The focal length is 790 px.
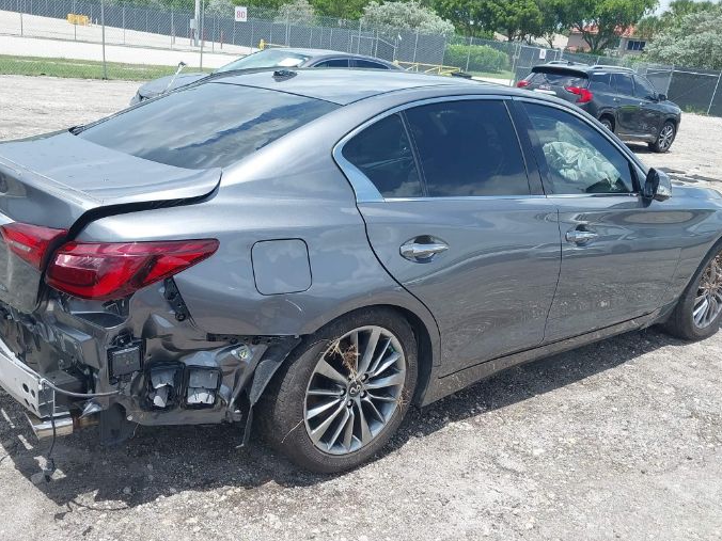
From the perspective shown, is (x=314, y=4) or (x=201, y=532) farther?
(x=314, y=4)

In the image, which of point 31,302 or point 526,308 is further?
point 526,308

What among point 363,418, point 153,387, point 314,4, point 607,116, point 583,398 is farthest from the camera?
point 314,4

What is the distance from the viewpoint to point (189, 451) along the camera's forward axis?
362cm

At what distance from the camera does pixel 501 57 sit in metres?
44.6

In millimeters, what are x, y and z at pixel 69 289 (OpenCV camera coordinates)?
(-1035, 68, 2783)

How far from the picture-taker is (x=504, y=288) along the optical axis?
3.89 m

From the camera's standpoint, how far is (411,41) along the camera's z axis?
4205 centimetres

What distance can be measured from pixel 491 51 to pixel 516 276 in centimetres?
4262

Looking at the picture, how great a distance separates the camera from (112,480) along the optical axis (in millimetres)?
3329

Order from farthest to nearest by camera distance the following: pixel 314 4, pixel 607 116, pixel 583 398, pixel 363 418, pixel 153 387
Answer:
pixel 314 4 > pixel 607 116 > pixel 583 398 > pixel 363 418 > pixel 153 387

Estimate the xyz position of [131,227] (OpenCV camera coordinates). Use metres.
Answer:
(-0.82, -0.15, 2.80)

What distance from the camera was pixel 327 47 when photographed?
41.1m

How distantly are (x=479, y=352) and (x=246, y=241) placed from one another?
1514 mm

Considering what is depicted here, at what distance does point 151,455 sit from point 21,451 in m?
0.57

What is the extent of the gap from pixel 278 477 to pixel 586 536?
4.45 ft

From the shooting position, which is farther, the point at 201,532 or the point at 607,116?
the point at 607,116

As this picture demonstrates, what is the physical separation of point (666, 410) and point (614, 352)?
0.85 meters

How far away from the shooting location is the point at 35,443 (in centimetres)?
354

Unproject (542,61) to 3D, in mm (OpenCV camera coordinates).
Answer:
(9252, -10695, 40909)

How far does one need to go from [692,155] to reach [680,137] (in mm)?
4764

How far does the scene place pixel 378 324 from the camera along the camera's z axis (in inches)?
135

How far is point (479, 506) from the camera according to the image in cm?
346
